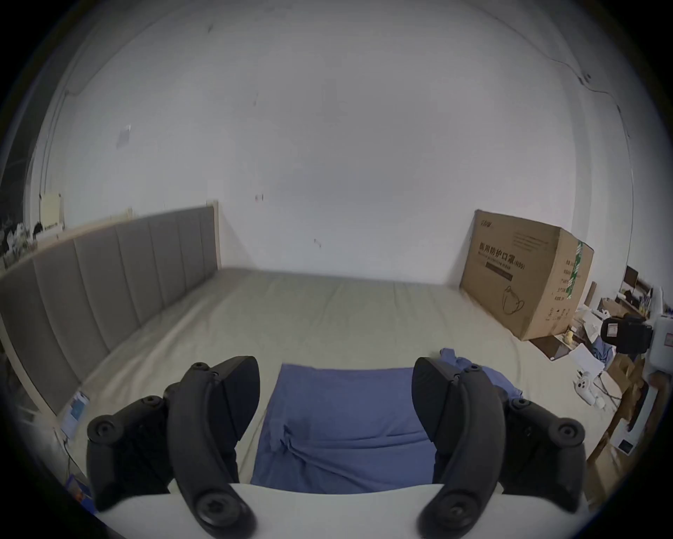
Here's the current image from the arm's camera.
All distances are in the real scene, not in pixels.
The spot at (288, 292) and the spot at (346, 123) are 89.2 cm apart.
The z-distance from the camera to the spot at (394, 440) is 28.5 cm.
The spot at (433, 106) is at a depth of 78.5 cm.
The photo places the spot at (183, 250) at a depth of 70.2 cm.
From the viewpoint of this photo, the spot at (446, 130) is 83.5 cm away.
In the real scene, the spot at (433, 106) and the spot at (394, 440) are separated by 141.5 cm, point to point.
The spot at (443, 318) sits 74.7 cm from the camera.
